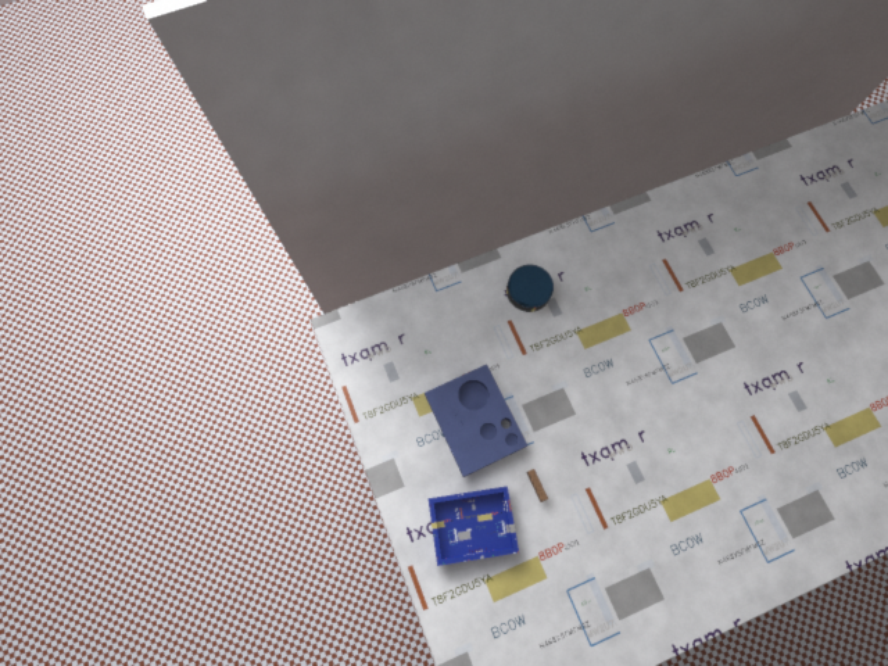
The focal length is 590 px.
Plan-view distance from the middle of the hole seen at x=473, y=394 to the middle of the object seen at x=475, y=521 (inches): 8.6
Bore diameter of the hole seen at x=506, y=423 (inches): 0.7
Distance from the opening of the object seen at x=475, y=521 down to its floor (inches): 0.7
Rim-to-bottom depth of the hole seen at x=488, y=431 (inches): 0.4
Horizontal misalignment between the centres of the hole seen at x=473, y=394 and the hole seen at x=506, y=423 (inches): 2.9
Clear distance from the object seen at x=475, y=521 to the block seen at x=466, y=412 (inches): 1.0
